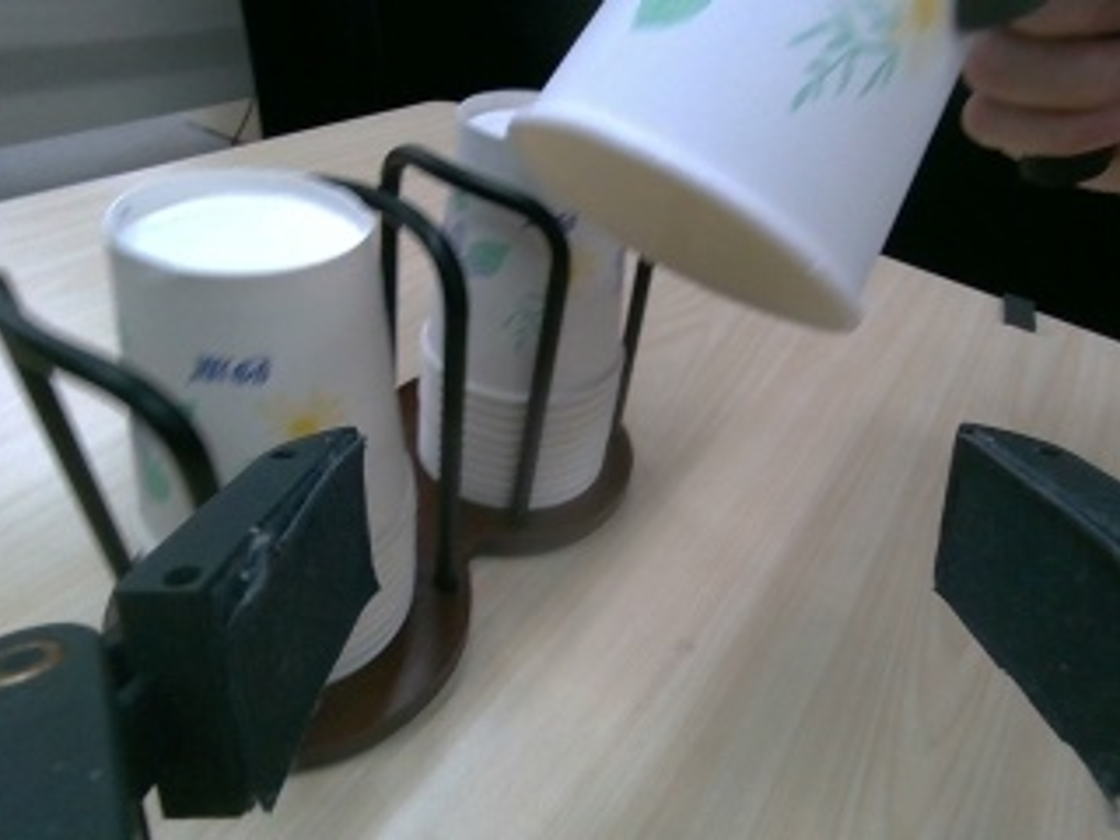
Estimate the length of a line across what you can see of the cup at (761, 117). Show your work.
Physical size ≈ 6.0 cm
Endpoints: (575, 42), (913, 179)
Size in pixels = √((913 - 575)² + (179 - 42)²) = 365 px
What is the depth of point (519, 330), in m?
0.24
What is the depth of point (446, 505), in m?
0.22
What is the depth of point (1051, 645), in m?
0.07
